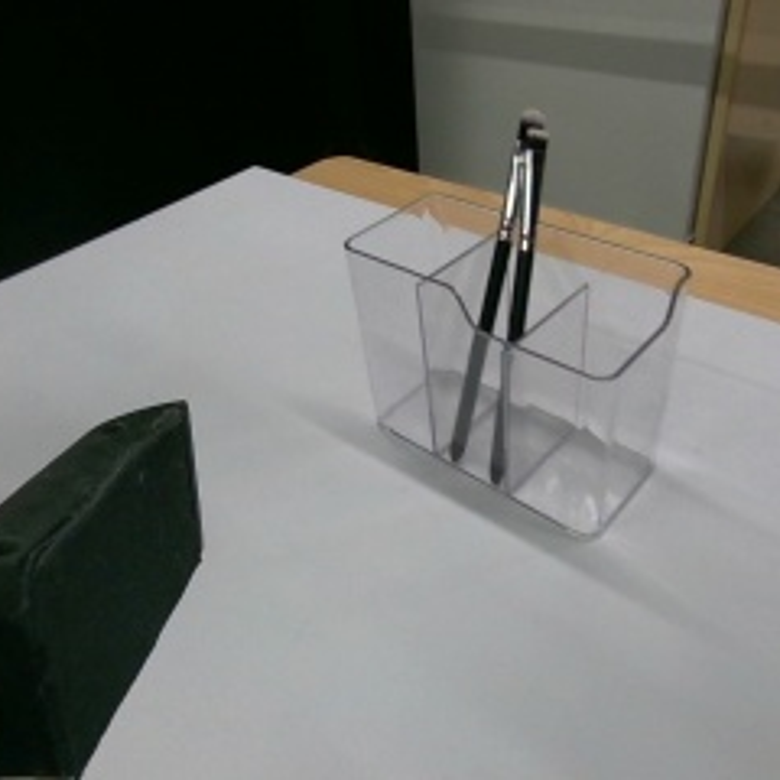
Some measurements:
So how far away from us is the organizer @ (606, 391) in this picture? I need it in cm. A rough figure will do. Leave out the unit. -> 24
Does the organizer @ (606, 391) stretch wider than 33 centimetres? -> Nope.
